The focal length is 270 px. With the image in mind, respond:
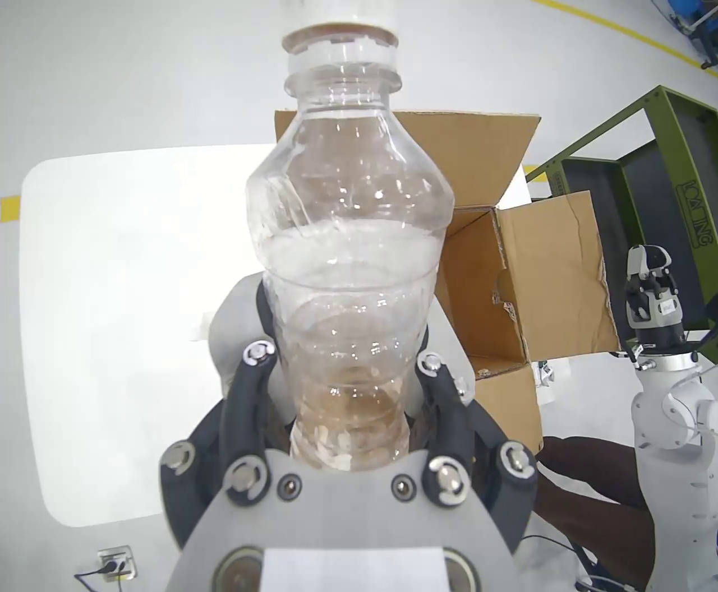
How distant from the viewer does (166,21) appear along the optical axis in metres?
1.085

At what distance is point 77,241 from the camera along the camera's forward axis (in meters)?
0.403

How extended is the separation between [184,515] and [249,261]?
17.19 inches

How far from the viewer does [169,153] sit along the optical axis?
1.483 ft

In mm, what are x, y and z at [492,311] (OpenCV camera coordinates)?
(224, 20, 422)

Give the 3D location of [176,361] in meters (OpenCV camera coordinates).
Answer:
(-0.276, 0.099, 0.415)

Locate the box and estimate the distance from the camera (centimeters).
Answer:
(505, 280), 39.4 centimeters

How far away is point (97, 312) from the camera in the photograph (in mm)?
398

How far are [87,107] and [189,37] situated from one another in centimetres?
53.9

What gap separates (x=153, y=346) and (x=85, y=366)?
102 millimetres

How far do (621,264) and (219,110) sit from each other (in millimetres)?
1692

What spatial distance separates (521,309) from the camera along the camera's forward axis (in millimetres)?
379

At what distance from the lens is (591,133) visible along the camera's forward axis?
0.743 meters

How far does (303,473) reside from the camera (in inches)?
2.40

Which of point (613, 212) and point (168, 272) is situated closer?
point (168, 272)

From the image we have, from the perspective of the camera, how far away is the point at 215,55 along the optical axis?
3.666 ft

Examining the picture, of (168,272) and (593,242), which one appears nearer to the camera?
(593,242)

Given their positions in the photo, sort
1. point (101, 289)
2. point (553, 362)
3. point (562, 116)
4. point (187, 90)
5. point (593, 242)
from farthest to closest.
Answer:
1. point (562, 116)
2. point (187, 90)
3. point (553, 362)
4. point (101, 289)
5. point (593, 242)

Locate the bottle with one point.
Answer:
(347, 235)
